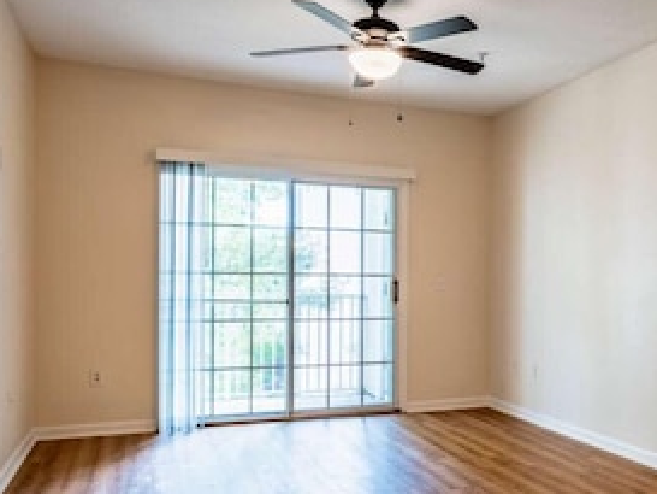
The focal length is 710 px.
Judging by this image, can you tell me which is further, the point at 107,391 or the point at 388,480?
the point at 107,391

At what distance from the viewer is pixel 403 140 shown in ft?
21.4

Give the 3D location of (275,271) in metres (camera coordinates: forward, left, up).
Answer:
(6.31, 0.40, -0.22)

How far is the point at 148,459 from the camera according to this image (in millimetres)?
5056

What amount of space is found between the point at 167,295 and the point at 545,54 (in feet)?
11.2

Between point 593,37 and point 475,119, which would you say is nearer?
point 593,37

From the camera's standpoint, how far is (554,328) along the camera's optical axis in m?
5.55

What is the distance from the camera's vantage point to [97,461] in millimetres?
5041

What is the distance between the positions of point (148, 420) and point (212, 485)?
1.80 meters

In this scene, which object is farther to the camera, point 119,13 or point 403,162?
point 403,162

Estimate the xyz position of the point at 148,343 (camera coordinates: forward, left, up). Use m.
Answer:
(6.00, 1.36, -0.78)

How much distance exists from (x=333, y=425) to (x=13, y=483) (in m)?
2.30

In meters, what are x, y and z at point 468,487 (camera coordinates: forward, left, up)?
(4.00, -0.82, -1.41)

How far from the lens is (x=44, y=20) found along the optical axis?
16.6 feet

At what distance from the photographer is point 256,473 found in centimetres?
457

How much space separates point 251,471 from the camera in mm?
4632

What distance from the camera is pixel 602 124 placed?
5.01 m

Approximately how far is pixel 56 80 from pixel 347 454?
3533 millimetres

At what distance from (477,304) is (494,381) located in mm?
759

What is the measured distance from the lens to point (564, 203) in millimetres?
5483

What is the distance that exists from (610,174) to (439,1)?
1820mm
